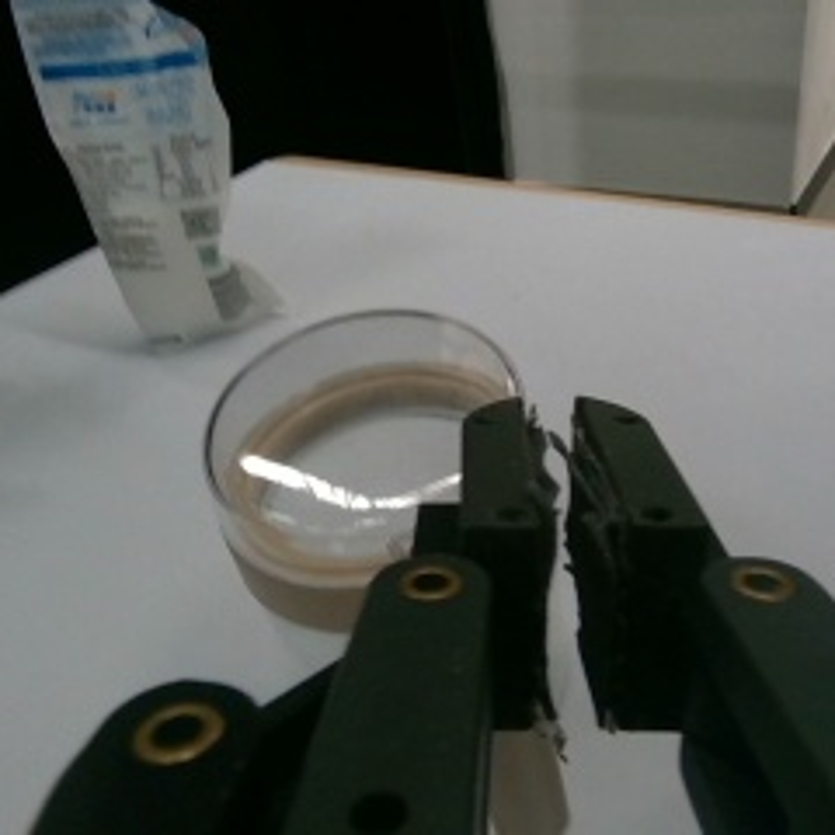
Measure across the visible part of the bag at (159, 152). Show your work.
Real size ≈ 8.3 cm
Edges: (76, 178), (229, 132)
Size in pixels = √((229 − 76)² + (178 − 132)²) = 160 px
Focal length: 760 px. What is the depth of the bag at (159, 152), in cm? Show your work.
Depth = focal length × real size ÷ size in pixels = 760 × 8.3 ÷ 160 = 39.4 cm
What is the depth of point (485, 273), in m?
0.45
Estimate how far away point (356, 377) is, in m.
0.21
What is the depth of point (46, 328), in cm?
47.6
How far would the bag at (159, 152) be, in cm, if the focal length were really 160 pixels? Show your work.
Depth = focal length × real size ÷ size in pixels = 160 × 8.3 ÷ 160 = 8.3 cm
